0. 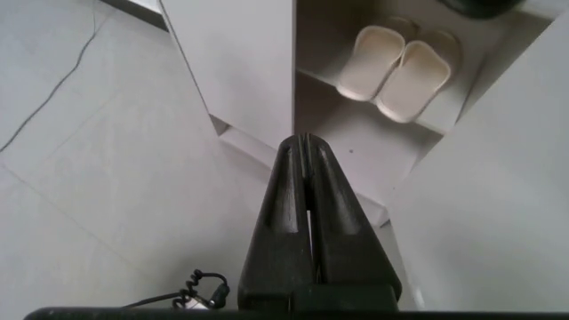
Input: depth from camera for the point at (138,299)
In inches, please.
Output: 29.2 in
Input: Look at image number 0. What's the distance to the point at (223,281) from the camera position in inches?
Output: 28.6 in
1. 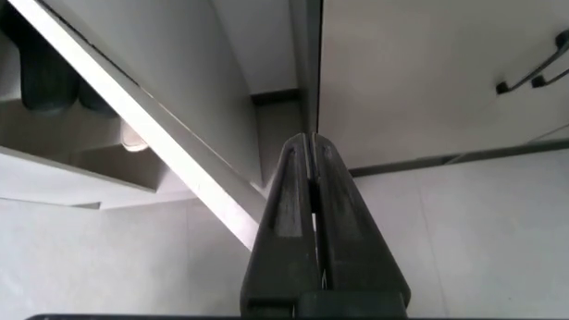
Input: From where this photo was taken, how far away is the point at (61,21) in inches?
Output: 7.3 in
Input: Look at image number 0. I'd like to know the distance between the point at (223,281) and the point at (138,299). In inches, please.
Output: 9.0 in
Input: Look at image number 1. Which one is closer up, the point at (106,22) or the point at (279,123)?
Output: the point at (106,22)
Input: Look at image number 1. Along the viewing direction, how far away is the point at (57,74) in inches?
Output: 16.2 in
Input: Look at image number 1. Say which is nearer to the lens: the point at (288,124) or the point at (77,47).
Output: the point at (77,47)
